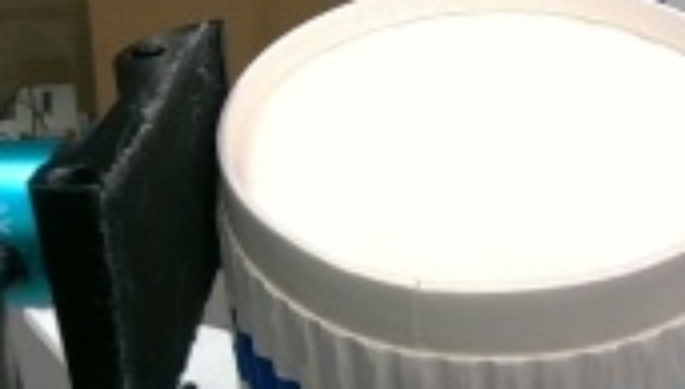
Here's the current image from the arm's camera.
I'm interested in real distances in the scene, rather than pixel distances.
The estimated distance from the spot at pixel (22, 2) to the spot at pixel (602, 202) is 2.338 meters.
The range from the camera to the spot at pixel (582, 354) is 0.074 meters.
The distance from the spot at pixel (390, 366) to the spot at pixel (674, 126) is 0.041 meters.
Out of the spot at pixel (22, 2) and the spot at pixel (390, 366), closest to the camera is the spot at pixel (390, 366).
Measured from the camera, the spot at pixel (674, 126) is 0.092 meters away.
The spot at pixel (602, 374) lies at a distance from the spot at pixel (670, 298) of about 0.009 meters.
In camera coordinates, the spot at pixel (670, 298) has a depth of 0.076 meters.
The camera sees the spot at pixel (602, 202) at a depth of 0.083 meters.
